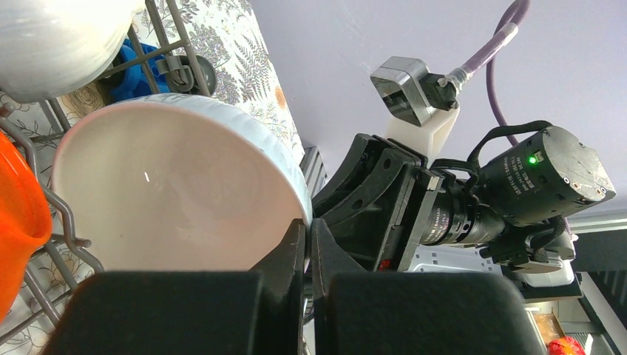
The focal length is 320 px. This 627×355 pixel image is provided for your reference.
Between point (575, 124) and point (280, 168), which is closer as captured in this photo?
point (280, 168)

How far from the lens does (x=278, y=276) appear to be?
7.9cm

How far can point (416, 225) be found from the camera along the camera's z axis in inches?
8.59

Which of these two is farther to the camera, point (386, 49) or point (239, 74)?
point (386, 49)

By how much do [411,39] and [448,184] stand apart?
0.417 meters

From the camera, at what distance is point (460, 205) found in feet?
0.799

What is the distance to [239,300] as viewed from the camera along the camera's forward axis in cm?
3.3

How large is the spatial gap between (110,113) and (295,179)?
8.3cm

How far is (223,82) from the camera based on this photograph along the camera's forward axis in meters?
0.395

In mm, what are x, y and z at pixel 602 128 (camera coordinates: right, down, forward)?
(535, -98, 585)

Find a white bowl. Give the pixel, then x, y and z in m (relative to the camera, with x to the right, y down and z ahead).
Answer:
(177, 192), at (-0.079, 0.007, 0.183)

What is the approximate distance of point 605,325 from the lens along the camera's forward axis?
375.9 centimetres

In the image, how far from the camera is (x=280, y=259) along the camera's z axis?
0.093 m

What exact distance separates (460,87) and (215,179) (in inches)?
6.33

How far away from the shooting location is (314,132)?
0.695 meters

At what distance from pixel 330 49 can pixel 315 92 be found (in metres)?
0.088

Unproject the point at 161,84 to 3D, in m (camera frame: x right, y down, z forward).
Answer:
(-0.107, -0.067, 0.219)

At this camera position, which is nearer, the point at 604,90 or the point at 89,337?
the point at 89,337
